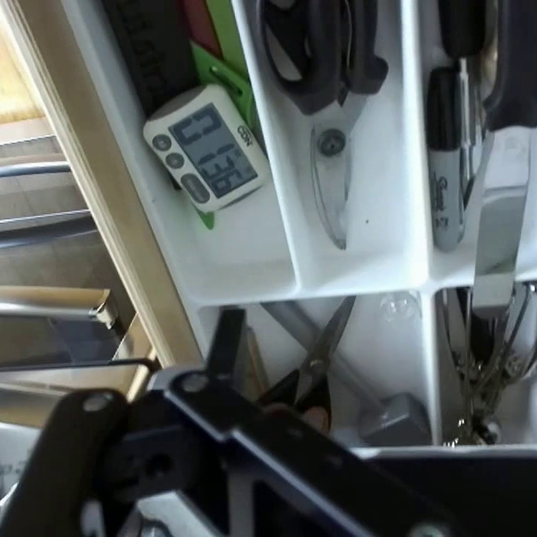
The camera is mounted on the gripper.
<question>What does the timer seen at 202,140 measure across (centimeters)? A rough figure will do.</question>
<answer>6</answer>
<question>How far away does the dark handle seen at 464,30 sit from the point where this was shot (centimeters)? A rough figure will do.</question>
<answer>30</answer>
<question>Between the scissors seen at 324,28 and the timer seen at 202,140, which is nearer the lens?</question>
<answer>scissors</answer>
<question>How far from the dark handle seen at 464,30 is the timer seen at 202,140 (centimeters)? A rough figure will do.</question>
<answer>17</answer>
